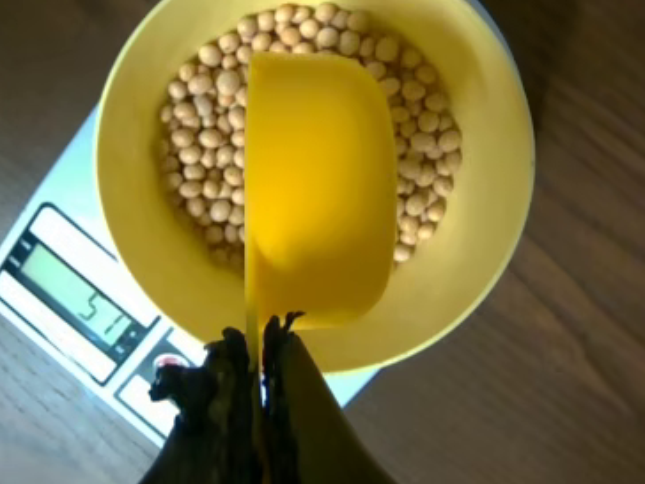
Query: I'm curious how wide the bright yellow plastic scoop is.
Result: 31 millimetres
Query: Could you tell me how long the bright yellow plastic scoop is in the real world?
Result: 57 millimetres
